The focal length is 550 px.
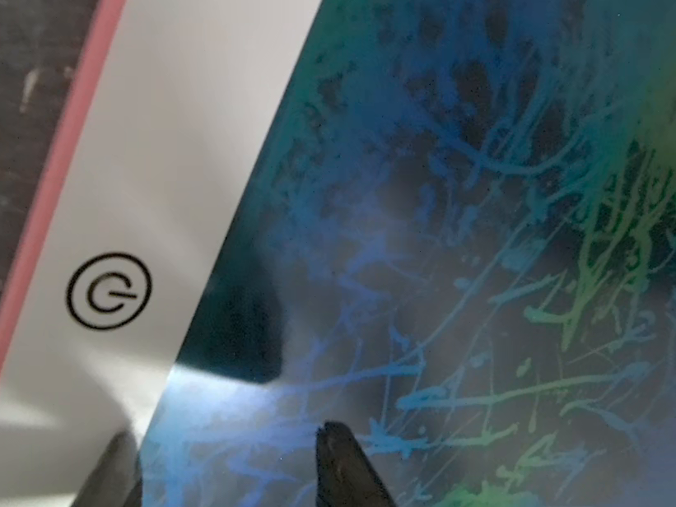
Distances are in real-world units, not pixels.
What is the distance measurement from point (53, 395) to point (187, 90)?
0.166 ft

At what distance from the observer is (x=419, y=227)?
4.30 inches

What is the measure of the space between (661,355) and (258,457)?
121 millimetres

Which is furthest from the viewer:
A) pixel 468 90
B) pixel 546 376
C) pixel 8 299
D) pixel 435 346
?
pixel 546 376

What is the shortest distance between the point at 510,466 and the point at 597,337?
3.8 cm

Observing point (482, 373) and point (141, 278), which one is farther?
point (482, 373)

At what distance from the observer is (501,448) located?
6.20 inches

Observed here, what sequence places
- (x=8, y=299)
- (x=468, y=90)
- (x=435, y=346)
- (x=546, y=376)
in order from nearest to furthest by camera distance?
1. (x=8, y=299)
2. (x=468, y=90)
3. (x=435, y=346)
4. (x=546, y=376)

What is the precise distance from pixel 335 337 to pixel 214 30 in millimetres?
60

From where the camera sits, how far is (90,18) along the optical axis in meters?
0.065

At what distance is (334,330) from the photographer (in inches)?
4.33

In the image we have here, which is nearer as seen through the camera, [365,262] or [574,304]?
[365,262]

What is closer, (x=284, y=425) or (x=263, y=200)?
(x=263, y=200)

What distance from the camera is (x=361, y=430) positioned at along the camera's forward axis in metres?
0.127

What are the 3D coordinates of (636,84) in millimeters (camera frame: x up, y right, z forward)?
(34, 59, 123)

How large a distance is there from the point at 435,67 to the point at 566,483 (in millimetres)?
132

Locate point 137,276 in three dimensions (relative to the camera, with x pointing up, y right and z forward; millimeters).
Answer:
(-3, -31, 83)

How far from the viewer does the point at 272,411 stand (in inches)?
4.37

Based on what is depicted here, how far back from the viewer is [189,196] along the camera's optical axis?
3.22 inches

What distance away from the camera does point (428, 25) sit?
91 mm

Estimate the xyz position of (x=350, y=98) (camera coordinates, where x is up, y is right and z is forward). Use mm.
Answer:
(24, 2, 89)

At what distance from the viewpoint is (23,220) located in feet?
0.235

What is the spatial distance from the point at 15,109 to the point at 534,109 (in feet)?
0.301
